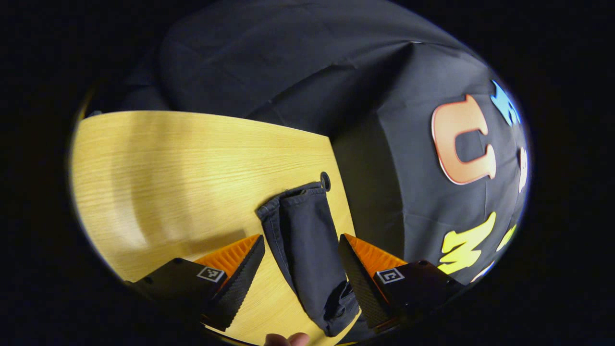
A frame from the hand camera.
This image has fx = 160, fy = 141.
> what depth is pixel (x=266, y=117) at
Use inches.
Approximately 20.2 in.
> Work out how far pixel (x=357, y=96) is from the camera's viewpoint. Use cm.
Pixel (x=357, y=96) sits about 38.5 cm away.
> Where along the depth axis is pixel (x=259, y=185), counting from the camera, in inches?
Roughly 7.8 in from the viewpoint.
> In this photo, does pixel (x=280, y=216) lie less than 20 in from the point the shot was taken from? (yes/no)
yes
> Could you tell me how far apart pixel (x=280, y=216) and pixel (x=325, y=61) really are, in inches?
It's about 18.1 in.
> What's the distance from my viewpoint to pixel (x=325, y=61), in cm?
The depth is 31.9 cm.
